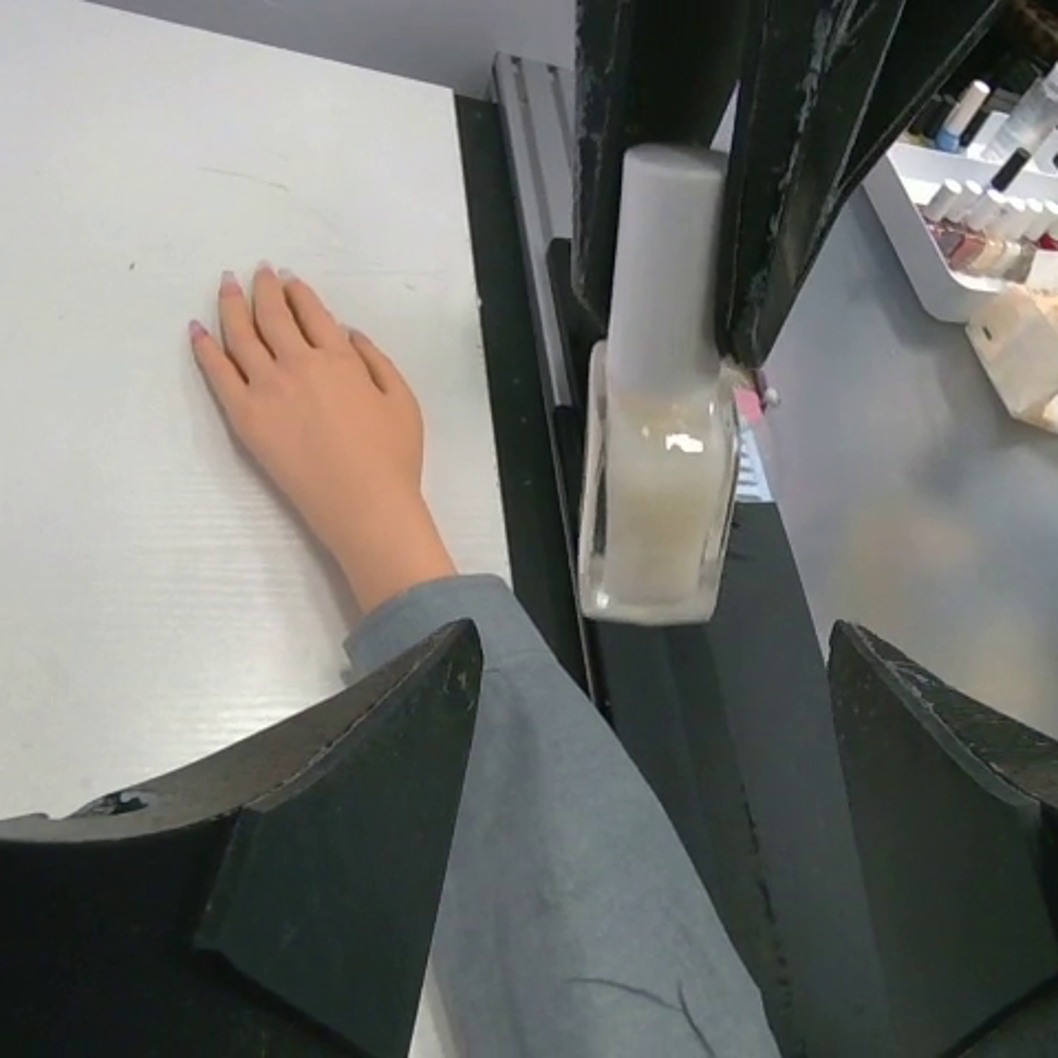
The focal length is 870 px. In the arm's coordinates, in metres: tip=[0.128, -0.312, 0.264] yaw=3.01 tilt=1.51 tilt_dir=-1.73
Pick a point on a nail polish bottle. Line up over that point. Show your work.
Nail polish bottle: pixel (657, 497)
Spot straight below the gripper: (652, 641)
Error right in the picture ≈ -0.012 m
Error up in the picture ≈ 0.002 m
Picture right, in the arm's axes = (cos(yaw), sin(yaw)) = (cos(3.01), sin(3.01)) = (-0.991, 0.131)
Picture up, in the arm's axes = (-sin(yaw), cos(yaw)) = (-0.131, -0.991)
Move = error right · picture right + error up · picture up = -0.012 · (-0.991, 0.131) + 0.002 · (-0.131, -0.991) = (0.012, -0.004) m
Target = tip + move = (0.128, -0.312) + (0.012, -0.004) = (0.140, -0.316) m
Length of the move = √(0.012² + (-0.004)²) = 0.013 m
Lined up before moving (within 0.02 m)? 0.013 < 0.02, so yes
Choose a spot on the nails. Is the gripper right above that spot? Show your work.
Nails: pixel (228, 285)
Spot straight below the gripper: (652, 641)
Error right in the picture ≈ -0.149 m
Error up in the picture ≈ 0.294 m
Picture right, in the arm's axes = (cos(yaw), sin(yaw)) = (cos(3.01), sin(3.01)) = (-0.991, 0.131)
Picture up, in the arm's axes = (-sin(yaw), cos(yaw)) = (-0.131, -0.991)
Move = error right · picture right + error up · picture up = -0.149 · (-0.991, 0.131) + 0.294 · (-0.131, -0.991) = (0.109, -0.311) m
Target = tip + move = (0.128, -0.312) + (0.109, -0.311) = (0.237, -0.623) m
Length of the move = √(0.109² + (-0.311)²) = 0.330 m
Lined up (within 0.02 m)? 0.330 ≥ 0.02, so no
